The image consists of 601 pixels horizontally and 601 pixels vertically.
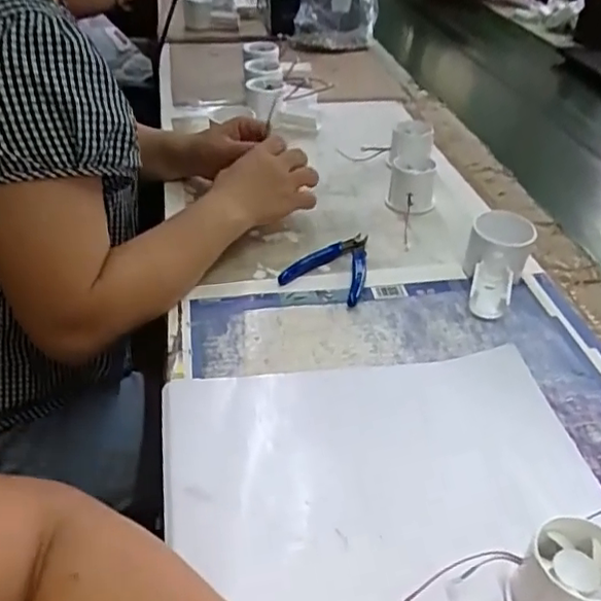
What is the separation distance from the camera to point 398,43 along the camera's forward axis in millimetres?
2201

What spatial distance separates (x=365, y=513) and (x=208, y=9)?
1117 mm

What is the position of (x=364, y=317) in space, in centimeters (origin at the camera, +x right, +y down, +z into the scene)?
(5.9, 1.5, 57.0)

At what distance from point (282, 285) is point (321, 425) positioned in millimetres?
182

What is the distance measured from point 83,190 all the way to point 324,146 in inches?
18.07

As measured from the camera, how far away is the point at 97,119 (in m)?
0.469

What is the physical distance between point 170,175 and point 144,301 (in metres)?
0.258

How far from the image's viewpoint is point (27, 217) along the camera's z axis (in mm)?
465

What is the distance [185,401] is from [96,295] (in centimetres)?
11.6

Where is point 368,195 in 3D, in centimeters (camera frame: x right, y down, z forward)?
(8.1, -12.5, 74.0)

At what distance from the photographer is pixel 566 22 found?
4.764ft

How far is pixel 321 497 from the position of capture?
40.9 cm

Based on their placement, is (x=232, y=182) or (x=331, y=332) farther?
(x=232, y=182)

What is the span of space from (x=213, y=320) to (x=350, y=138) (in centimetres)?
45.6

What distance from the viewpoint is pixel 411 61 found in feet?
7.421

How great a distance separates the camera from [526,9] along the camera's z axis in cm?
162.3

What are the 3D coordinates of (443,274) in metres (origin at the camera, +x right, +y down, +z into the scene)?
(0.143, -0.026, 0.627)

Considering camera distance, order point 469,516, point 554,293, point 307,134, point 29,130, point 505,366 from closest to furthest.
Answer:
point 469,516
point 29,130
point 505,366
point 554,293
point 307,134

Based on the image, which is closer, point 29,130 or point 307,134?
point 29,130

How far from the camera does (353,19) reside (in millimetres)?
1187

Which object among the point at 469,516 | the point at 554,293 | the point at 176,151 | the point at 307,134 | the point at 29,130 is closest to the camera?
the point at 469,516

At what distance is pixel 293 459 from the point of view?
1.415ft

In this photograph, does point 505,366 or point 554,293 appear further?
point 554,293
